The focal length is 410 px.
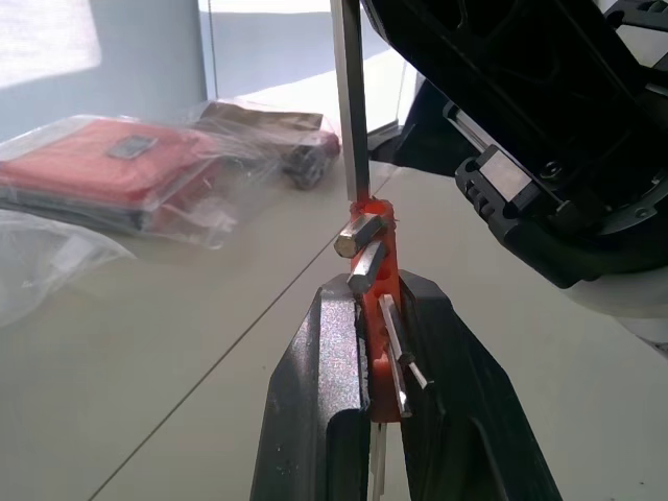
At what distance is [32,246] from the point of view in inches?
13.39

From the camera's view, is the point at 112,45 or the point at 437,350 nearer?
the point at 437,350

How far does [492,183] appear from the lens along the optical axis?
0.349ft

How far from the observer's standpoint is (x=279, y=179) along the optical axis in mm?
573

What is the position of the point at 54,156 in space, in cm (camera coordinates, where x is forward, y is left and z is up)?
(46.0, 31.6, 11.1)

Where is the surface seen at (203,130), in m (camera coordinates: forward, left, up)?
(0.565, 0.182, 0.169)

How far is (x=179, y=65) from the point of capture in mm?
897

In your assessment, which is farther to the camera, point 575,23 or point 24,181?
point 24,181

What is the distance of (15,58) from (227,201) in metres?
0.449

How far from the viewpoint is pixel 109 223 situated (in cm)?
42.5

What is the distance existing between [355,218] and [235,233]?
0.399m

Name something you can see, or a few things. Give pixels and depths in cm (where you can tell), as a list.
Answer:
- loose hex key (350,99)
- orange hex key holder (378,252): 7.9 cm

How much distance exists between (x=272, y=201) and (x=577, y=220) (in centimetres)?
47.0

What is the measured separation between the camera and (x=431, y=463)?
0.063m

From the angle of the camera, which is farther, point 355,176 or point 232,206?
point 232,206

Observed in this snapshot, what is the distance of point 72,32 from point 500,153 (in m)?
0.821

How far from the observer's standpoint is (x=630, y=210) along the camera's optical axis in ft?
0.295

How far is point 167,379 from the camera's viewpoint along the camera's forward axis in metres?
0.290
